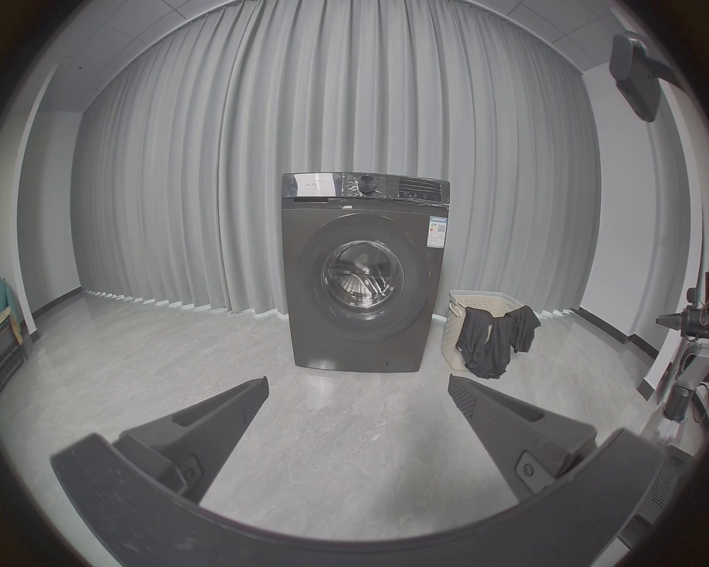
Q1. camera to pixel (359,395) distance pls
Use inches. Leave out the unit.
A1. 28.8

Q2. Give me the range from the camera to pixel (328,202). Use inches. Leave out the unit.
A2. 24.0

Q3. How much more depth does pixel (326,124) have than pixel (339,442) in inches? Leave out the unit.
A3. 16.7

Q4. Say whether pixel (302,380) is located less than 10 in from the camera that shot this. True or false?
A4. False

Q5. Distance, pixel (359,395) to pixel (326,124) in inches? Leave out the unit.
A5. 57.8

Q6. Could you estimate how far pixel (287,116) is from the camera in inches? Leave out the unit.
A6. 36.5

